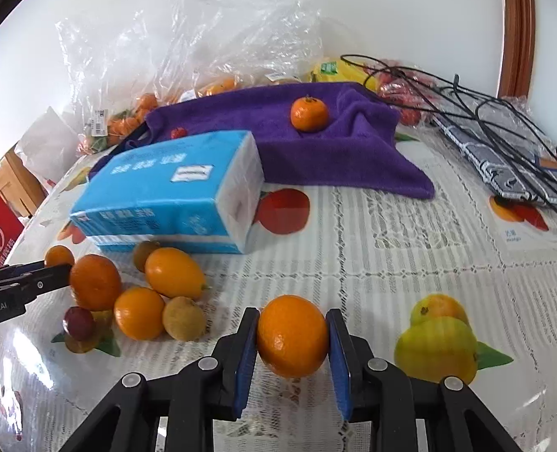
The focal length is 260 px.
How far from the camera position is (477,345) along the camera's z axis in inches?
4.03

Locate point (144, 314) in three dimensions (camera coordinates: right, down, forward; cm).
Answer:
(-8.0, 5.0, 13.0)

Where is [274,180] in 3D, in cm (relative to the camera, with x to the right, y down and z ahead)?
(-0.4, -4.1, 22.8)

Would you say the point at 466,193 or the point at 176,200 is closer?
the point at 176,200

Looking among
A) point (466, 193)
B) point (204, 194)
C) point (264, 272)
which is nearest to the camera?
point (204, 194)

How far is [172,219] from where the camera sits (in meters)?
0.156

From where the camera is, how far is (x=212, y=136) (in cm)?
18.7

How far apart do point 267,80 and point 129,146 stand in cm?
23.4

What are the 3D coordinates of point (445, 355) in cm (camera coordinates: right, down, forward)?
(9.0, 6.8, 10.5)

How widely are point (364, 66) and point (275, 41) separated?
14.9 centimetres

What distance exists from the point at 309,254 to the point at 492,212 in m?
0.166

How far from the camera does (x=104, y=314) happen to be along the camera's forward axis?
0.155 m

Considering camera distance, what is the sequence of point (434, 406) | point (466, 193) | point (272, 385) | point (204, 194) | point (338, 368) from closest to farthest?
point (434, 406), point (338, 368), point (272, 385), point (204, 194), point (466, 193)

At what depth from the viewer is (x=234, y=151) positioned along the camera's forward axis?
0.549 feet

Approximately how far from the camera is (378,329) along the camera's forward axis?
0.412 ft

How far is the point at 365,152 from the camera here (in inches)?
7.71

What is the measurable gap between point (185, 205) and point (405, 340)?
5.73 inches

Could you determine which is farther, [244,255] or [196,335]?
[244,255]

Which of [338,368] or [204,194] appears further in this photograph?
[204,194]

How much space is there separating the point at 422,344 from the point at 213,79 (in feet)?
1.484

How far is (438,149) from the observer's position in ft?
0.783

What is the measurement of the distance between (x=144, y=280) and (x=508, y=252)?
0.281m

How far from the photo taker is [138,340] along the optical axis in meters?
0.130
